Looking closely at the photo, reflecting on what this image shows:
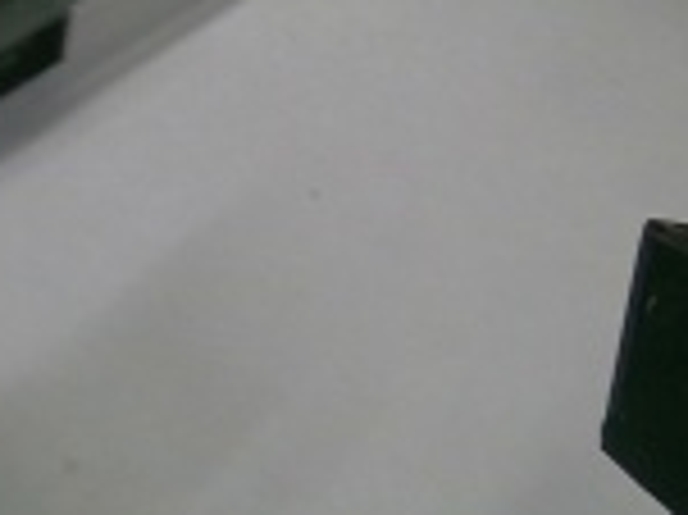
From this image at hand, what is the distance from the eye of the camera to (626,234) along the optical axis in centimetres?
20.1

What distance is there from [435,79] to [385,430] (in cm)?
7.6

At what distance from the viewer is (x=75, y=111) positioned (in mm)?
165

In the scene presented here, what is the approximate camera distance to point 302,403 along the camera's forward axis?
15.5 cm

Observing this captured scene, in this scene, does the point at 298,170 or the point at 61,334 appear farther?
the point at 298,170

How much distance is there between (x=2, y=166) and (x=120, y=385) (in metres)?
0.042

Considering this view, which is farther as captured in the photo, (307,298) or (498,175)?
(498,175)

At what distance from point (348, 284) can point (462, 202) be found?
32 millimetres

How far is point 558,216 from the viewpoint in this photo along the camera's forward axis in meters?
0.197

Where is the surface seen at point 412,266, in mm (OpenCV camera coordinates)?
(11, 2, 177)

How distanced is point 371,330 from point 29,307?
5.6 centimetres

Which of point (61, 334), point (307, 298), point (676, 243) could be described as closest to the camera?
point (676, 243)

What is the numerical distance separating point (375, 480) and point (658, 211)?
87 millimetres

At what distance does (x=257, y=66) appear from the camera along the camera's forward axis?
0.613 feet

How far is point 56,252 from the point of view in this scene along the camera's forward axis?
0.150 metres

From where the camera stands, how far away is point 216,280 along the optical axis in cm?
16.0

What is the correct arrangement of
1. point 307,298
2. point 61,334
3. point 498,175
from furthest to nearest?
point 498,175 > point 307,298 > point 61,334

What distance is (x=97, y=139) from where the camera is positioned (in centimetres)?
16.4

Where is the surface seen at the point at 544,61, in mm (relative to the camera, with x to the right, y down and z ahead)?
(39, -40, 218)

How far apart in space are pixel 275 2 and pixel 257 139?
0.035m

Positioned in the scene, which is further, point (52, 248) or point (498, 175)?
point (498, 175)

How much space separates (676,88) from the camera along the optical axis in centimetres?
22.9

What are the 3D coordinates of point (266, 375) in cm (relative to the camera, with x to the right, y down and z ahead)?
(-1.2, 1.8, 15.5)
